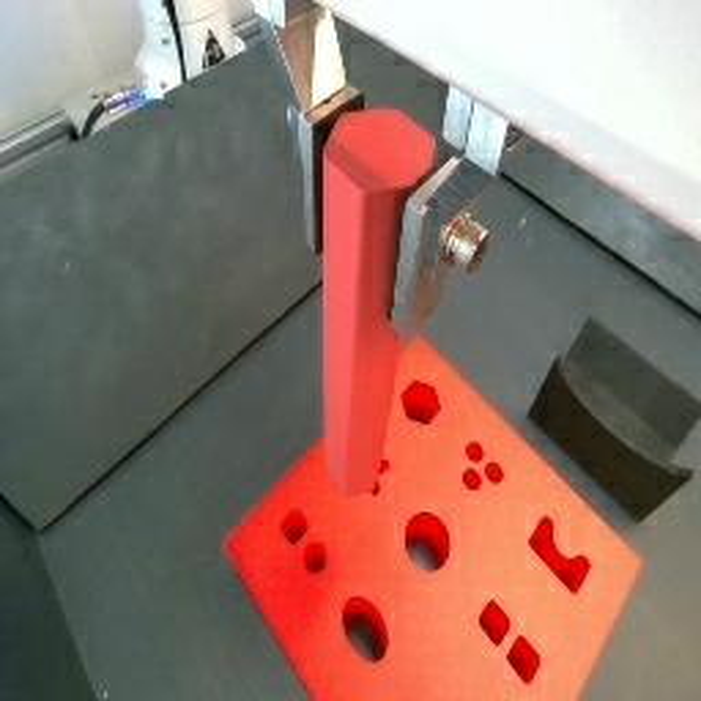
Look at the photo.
Let me know the depth of the wide red block at 546,617. Give it in centimetres.
30.6
camera to the spot at 527,644 distance pls
Give it in centimetres.
30.2
please estimate depth for the spot at 209,658
Give it in centimetres.
33.8
I need the actual distance from the wide red block at 546,617 to the spot at 505,80, not the on-screen one. Give it in centimetres.
31.5
From this vantage point, how far off is the spot at 587,650? Give it in centimetres.
29.6
What is the true 3D distance from the spot at 236,384 to the spot at 67,61? Give it in centimetres.
58.5
